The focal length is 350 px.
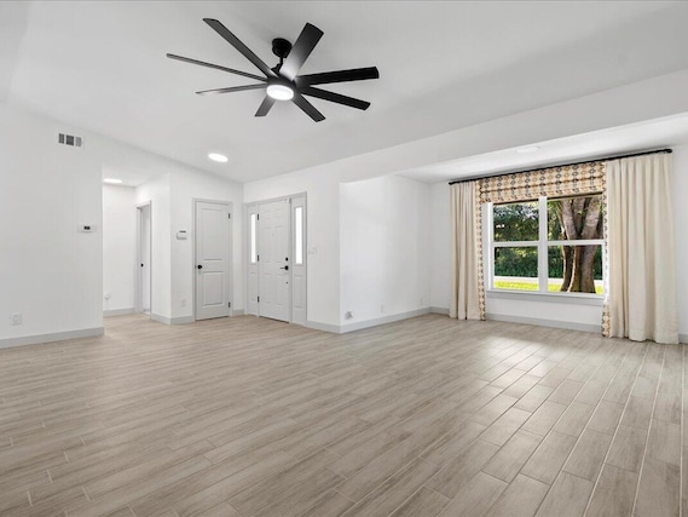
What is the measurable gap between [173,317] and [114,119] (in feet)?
11.0

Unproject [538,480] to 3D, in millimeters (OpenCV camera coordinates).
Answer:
(1045, 1188, 1902)

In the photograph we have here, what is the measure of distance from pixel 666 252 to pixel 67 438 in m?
6.74

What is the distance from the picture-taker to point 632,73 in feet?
9.54

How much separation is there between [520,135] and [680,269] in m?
3.32

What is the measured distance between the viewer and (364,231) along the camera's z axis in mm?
5949

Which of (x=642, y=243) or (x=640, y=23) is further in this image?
(x=642, y=243)

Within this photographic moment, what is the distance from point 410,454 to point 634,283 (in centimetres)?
467

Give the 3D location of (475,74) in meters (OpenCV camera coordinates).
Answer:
(1.21, -1.69, 3.25)

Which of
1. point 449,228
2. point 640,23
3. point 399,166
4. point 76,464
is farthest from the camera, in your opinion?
point 449,228

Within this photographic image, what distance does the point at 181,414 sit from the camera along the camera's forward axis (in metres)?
2.71

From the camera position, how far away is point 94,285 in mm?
5574

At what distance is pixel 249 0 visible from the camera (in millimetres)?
2653

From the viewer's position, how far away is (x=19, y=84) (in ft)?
14.0

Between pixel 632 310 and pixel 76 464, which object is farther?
pixel 632 310

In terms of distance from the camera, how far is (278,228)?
6.61 metres

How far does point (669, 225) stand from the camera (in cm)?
473

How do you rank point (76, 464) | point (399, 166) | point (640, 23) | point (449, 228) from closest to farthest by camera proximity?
point (76, 464), point (640, 23), point (399, 166), point (449, 228)

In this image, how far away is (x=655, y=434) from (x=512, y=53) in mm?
3015

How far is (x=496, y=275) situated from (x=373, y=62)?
15.9ft

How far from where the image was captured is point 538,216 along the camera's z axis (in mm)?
6134

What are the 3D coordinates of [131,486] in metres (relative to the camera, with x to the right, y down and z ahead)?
(-1.12, 1.20, 1.87)

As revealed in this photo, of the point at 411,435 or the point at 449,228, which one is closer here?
the point at 411,435
